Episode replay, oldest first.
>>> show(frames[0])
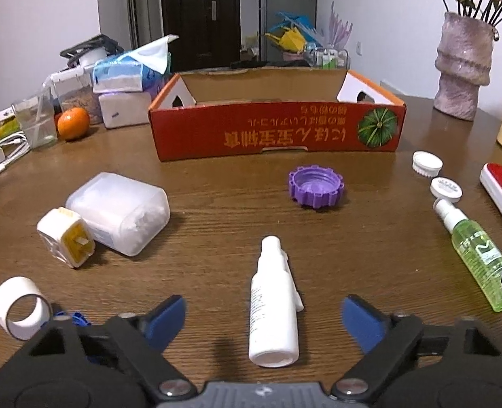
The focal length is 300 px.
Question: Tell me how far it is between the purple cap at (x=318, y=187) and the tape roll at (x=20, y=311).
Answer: 30.6 centimetres

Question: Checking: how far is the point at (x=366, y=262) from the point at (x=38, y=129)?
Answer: 58.1 centimetres

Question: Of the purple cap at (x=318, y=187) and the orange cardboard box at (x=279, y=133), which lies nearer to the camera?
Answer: the purple cap

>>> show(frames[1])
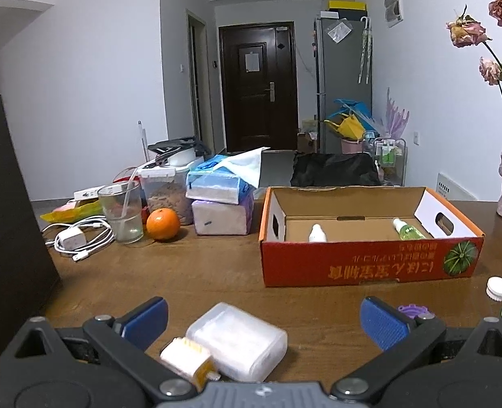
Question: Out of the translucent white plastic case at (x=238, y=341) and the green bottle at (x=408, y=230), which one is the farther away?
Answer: the green bottle

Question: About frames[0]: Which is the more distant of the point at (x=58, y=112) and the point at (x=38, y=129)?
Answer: the point at (x=58, y=112)

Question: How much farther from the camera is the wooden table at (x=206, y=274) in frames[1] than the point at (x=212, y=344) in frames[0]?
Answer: 26.3 centimetres

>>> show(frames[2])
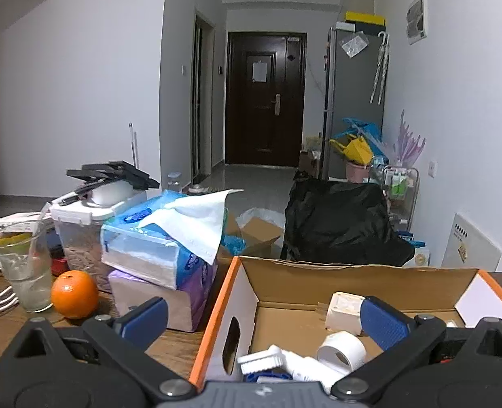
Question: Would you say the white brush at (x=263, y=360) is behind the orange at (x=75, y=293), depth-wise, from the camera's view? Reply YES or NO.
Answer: NO

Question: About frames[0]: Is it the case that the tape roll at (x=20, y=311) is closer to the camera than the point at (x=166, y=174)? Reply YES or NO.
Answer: YES

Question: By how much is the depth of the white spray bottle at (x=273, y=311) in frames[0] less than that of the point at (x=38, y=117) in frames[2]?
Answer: 238.5 centimetres

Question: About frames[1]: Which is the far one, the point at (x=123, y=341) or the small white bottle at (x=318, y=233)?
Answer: the small white bottle at (x=318, y=233)

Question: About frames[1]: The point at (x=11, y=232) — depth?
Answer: 33.7 centimetres

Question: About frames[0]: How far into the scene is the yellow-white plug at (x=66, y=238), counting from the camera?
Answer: 21.7 centimetres

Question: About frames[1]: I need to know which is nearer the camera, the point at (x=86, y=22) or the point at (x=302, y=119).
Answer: the point at (x=86, y=22)

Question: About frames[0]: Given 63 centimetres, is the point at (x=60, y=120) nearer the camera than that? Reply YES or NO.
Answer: YES

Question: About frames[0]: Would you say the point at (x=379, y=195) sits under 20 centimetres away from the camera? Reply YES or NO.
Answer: NO

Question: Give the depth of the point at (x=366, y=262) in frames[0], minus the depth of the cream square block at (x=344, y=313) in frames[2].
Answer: -7.5 centimetres

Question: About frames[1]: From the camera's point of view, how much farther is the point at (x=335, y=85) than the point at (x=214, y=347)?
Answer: 256.6 centimetres

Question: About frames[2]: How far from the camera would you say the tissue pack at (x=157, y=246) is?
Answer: 28.8 centimetres

